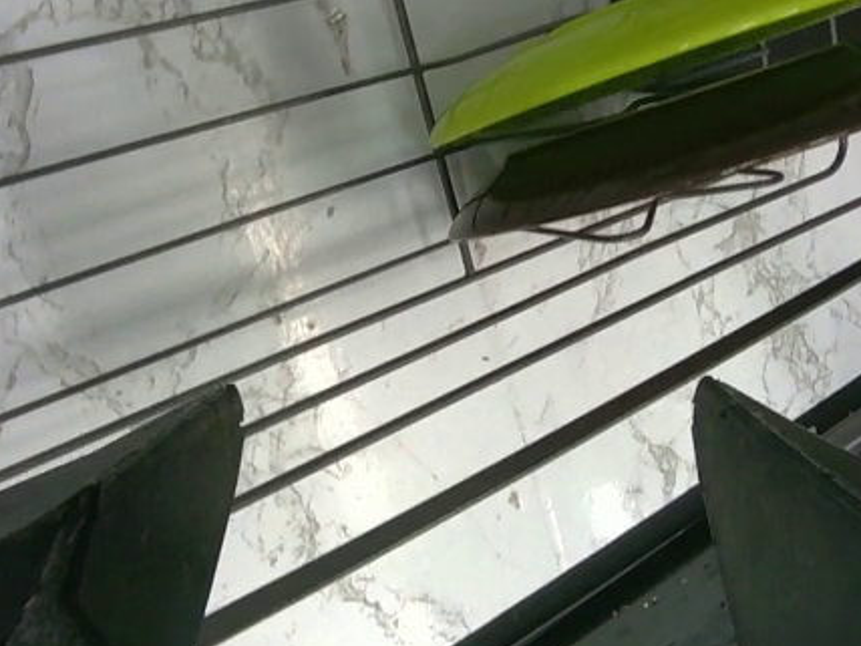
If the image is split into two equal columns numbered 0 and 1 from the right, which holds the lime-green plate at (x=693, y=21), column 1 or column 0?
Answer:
Column 0
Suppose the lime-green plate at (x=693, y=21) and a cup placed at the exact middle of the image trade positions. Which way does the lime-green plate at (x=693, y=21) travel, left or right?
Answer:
Left
